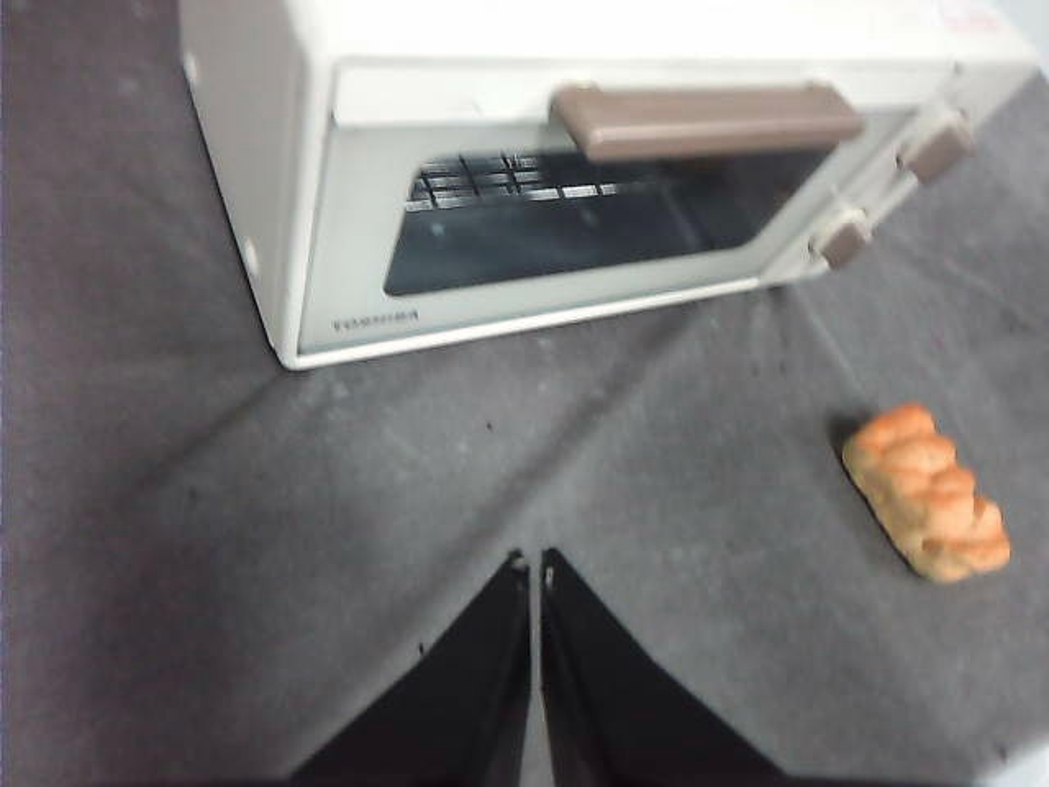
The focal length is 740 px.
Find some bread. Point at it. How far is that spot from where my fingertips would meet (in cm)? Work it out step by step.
Where the fingertips would meet: pixel (536, 544), depth ≈ 13.3 cm
Bread: pixel (948, 532), depth ≈ 41.8 cm
Ahead = object depth − fingertip depth = 41.8 − 13.3 = 28.5 cm
Right of the fingertips ≈ 23.0 cm
Down from the fingertips ≈ 5.0 cm
Total distance = √(ahead² + right² + down²) = √(28.5² + 23.0² + 5.0²) = 37.0 cm
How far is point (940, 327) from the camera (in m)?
0.58
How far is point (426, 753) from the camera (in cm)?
6.9
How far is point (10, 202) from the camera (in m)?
0.38
